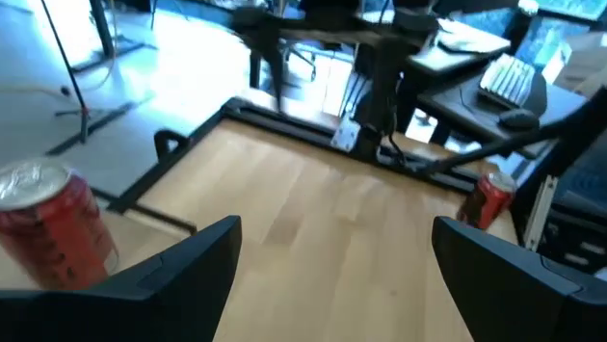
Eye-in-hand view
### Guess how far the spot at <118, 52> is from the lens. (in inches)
Close to 111.1 in.

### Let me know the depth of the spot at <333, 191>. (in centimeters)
I'd say 66.1 cm.

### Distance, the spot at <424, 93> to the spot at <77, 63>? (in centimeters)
Roughly 275.1 cm.

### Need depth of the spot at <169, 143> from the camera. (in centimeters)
That's 68.5 cm.

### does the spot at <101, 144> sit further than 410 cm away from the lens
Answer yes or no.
No

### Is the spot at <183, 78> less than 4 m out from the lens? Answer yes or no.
Yes

